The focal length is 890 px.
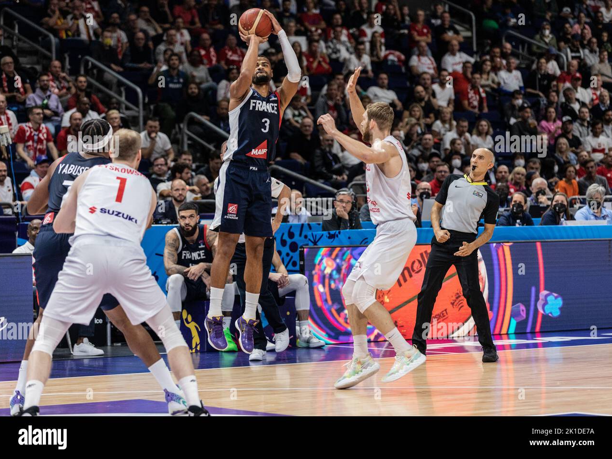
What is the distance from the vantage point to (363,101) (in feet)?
56.9

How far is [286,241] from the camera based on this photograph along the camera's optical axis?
1146cm

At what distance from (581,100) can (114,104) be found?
1135 cm

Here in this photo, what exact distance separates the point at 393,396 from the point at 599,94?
54.0ft

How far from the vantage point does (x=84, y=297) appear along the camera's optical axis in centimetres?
531

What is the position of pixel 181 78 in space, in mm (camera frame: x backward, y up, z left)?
(-16626, 2821, 2316)

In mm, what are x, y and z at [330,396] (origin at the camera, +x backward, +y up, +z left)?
(-6832, -1281, -187)

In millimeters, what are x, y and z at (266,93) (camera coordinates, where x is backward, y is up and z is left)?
(-8234, 1251, 363)

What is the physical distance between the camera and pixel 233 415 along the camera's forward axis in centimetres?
586

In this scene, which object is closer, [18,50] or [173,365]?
[173,365]

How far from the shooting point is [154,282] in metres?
5.58

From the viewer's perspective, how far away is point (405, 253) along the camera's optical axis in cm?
756

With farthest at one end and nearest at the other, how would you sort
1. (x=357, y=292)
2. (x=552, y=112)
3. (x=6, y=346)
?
(x=552, y=112) → (x=6, y=346) → (x=357, y=292)

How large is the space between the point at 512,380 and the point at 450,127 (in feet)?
36.9

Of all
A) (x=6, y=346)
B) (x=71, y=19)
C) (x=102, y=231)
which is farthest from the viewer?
(x=71, y=19)

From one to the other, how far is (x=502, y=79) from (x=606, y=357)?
1271cm

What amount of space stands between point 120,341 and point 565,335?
18.8 ft

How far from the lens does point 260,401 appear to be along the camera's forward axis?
6.55 meters

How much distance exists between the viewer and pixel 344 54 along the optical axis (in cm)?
1894

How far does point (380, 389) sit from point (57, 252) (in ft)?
9.32

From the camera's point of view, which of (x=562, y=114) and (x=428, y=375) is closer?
(x=428, y=375)

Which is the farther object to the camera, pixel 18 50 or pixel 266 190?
pixel 18 50

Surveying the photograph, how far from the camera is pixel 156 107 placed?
1627cm
